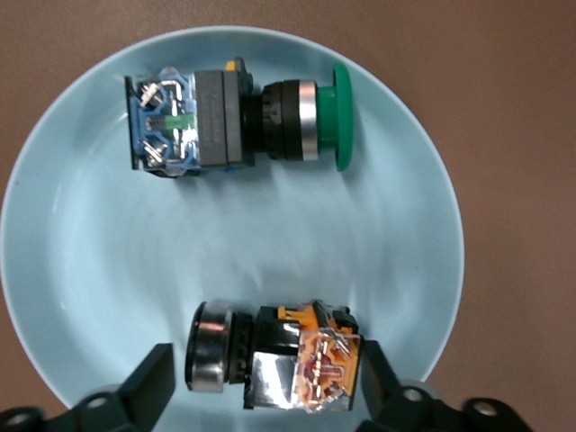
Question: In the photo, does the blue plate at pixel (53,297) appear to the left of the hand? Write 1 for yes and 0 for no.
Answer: 1

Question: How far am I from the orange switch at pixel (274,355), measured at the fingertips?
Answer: The orange switch at pixel (274,355) is 3.2 centimeters away.

